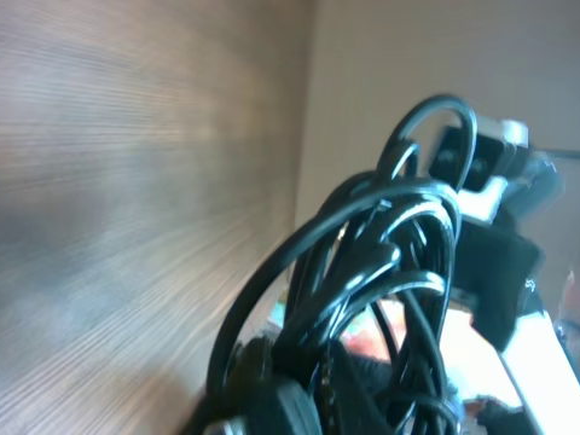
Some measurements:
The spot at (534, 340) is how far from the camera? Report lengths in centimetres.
35.0 cm.
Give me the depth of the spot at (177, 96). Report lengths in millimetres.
344 mm.
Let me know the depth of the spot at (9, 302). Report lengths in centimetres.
20.8 cm.
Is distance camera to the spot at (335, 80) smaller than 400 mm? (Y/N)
N.
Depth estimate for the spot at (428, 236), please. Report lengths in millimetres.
134 mm.
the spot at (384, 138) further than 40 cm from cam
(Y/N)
Y.
